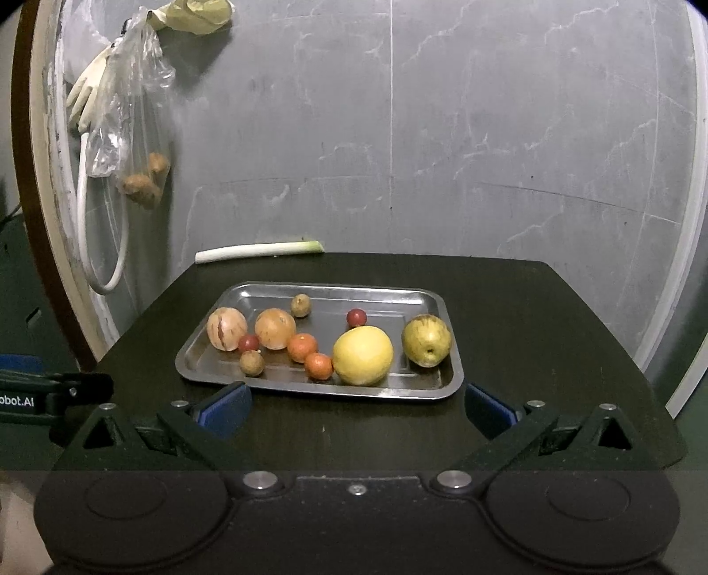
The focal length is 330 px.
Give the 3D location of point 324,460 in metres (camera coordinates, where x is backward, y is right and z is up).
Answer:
(-0.237, -0.027, -0.123)

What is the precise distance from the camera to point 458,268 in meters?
0.541

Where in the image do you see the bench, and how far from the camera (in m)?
(553, 354), 0.341 m

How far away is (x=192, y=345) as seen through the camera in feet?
1.100

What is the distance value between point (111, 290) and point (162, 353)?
0.955 ft

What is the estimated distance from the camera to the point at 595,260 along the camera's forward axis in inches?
22.44

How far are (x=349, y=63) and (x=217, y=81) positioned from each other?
0.763 ft

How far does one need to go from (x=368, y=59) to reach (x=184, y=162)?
1.236ft

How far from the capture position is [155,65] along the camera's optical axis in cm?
35.5

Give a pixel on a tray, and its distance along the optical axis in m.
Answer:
(425, 300), 0.435 m

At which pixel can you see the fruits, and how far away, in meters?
[363,355], 0.284 meters

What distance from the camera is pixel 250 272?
0.526 meters

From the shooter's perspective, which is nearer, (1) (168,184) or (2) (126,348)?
(2) (126,348)

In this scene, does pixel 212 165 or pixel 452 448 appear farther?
pixel 212 165

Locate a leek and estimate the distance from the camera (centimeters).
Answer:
(259,249), 57.4 centimeters

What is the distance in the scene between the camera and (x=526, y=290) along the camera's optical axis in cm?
47.6

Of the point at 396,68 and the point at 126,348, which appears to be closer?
the point at 126,348

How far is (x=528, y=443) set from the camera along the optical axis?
0.066 metres

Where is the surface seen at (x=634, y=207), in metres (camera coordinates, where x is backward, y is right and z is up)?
(-0.499, 0.591, 0.208)

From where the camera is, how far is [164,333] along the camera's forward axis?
1.229 feet

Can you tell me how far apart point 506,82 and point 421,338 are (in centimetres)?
46.4
